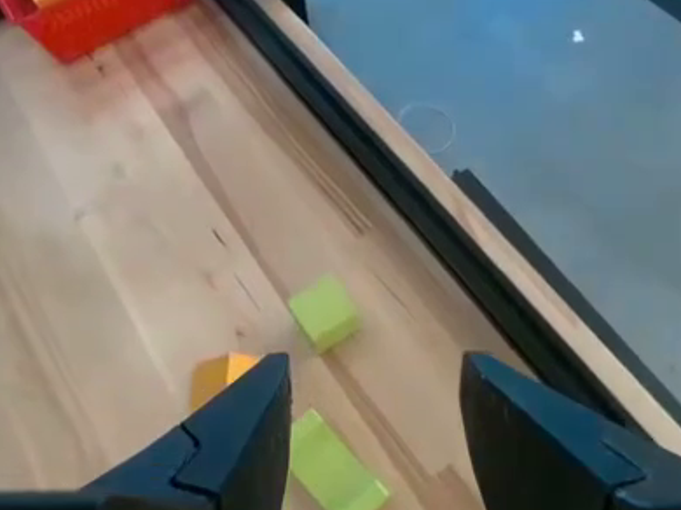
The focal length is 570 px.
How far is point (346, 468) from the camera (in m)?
0.306
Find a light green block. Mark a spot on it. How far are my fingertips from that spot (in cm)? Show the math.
Where the fingertips would meet: at (383, 375), depth ≈ 10.9 cm
Light green block: at (330, 472), depth ≈ 30.5 cm
Ahead = object depth − fingertip depth = 30.5 − 10.9 = 19.6 cm
Right of the fingertips ≈ -0.9 cm
Down from the fingertips ≈ 8.6 cm
Total distance = √(ahead² + right² + down²) = √(19.6² + (-0.9)² + 8.6²) = 21.4 cm
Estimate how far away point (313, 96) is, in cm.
41.6
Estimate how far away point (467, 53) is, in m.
1.601
